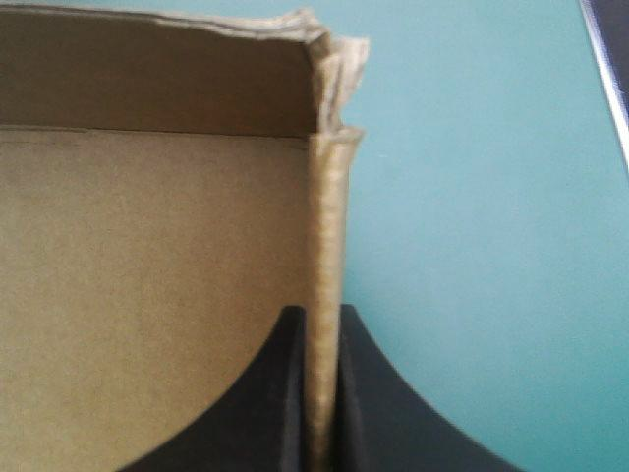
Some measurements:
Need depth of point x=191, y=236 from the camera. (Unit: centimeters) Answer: 18.1 centimeters.
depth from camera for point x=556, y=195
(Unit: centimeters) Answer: It's roughly 25.2 centimeters from the lens.
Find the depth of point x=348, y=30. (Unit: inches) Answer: About 10.3 inches from the camera.
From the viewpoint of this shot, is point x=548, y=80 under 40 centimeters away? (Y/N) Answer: Y
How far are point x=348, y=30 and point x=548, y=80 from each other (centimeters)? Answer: I get 11.0 centimeters.
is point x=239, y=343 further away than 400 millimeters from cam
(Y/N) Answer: N
